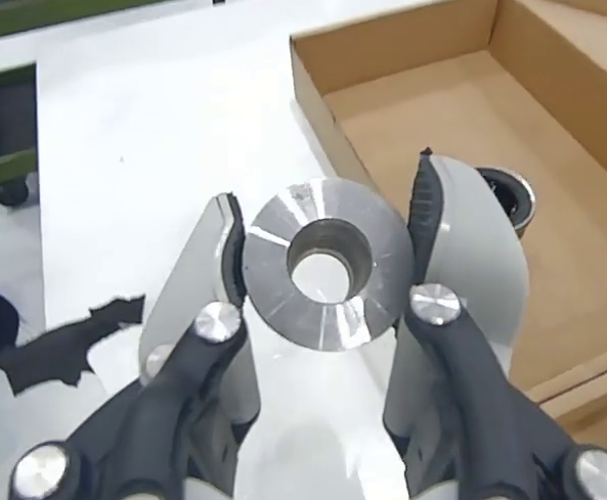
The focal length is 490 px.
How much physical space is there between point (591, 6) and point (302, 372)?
458 mm

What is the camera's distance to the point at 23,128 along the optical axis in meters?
1.210

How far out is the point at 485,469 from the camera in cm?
6.7

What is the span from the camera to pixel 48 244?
38.1 cm

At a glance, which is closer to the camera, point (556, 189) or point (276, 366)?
point (276, 366)

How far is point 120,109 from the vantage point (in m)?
0.459

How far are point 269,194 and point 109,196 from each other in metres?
0.129

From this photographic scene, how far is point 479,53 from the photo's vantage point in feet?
1.505

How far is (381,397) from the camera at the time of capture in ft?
0.974

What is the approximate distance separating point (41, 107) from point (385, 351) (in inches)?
15.64

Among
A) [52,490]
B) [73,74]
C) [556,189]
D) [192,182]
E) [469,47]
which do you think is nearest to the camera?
[52,490]

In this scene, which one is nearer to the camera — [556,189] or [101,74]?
[556,189]

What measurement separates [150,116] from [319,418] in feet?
1.014

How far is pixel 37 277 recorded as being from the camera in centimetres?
114.8

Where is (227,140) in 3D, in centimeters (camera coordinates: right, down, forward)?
(-7.0, -9.4, 42.4)

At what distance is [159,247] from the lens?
14.49 inches

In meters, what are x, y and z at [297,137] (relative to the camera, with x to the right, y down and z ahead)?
(-0.010, -0.096, 0.420)

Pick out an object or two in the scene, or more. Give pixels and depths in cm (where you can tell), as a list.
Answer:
- silver metal ring (329, 264)
- black scrap (62, 342): 22.5 cm
- black ring (508, 189)
